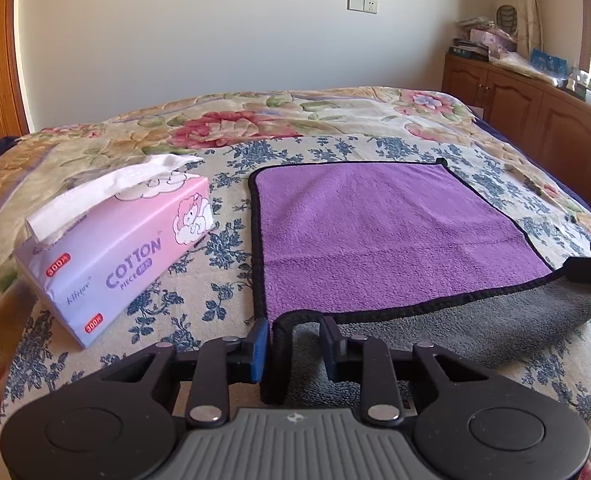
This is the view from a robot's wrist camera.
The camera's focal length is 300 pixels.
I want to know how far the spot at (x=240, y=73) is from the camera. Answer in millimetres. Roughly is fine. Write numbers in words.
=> One thousand three hundred forty-four millimetres.
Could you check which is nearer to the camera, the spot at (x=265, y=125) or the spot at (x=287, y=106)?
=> The spot at (x=265, y=125).
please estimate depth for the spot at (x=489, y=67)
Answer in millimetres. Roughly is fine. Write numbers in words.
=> One thousand one hundred eleven millimetres.
